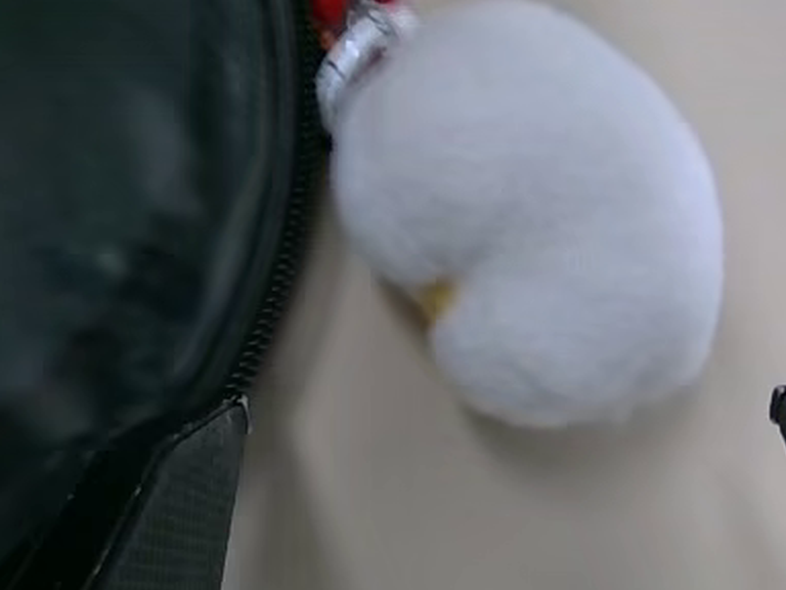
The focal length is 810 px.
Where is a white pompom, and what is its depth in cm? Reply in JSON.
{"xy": [514, 166], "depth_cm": 10.4}
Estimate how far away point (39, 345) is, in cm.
11.4
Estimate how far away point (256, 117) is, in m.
0.126
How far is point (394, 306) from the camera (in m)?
0.134
